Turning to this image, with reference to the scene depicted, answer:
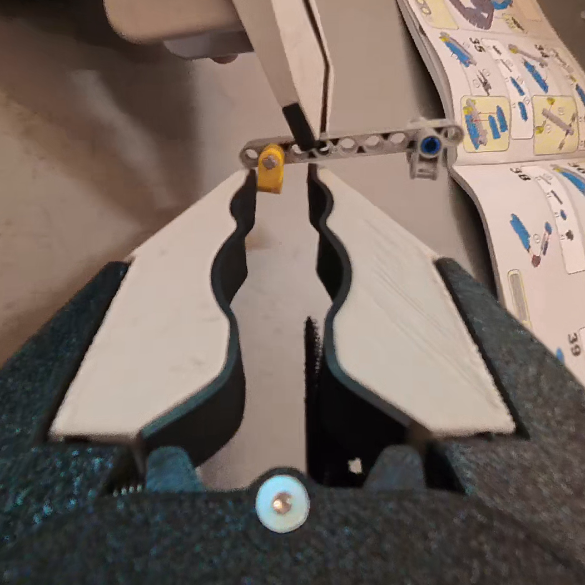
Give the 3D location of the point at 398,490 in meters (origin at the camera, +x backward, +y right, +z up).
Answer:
(-0.058, 0.013, -0.022)

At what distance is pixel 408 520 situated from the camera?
55 mm

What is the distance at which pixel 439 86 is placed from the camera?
9.42 inches

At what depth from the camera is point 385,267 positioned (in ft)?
0.305

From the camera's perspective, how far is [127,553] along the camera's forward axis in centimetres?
5.3

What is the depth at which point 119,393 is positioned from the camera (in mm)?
71

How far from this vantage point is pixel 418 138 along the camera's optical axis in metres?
0.131

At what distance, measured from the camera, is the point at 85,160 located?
172 millimetres

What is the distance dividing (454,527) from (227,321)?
45 millimetres

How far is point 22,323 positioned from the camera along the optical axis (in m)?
0.159

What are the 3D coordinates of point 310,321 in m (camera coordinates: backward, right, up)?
(-0.199, 0.008, -0.010)

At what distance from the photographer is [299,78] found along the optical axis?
0.121 m

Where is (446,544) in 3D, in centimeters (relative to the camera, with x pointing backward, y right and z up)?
(-5.4, 1.7, -2.6)
